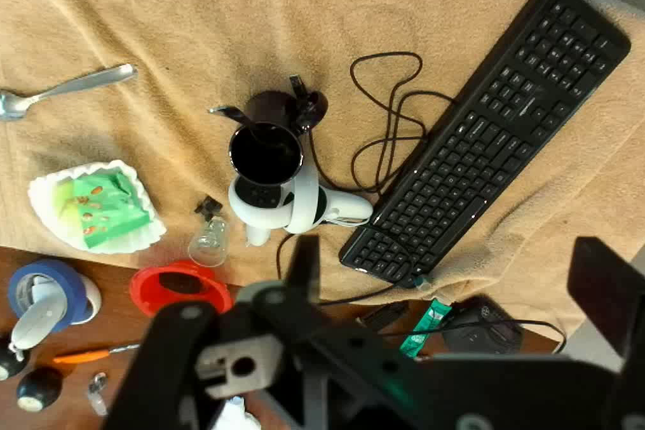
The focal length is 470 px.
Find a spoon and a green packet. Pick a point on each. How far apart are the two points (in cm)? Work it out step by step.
Spoon: at (6, 105), depth ≈ 56.6 cm
Green packet: at (113, 215), depth ≈ 59.9 cm
Difference in the image plane ≈ 17.5 cm
Depth difference = 59.9 - 56.6 = 3.3 cm
Total distance = sqrt(difference in the image plane^2 + depth difference^2) = sqrt(17.5^2 + 3.3^2) = 17.8 cm
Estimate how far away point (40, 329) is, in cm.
63.9
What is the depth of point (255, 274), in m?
0.724
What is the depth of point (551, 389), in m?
0.088
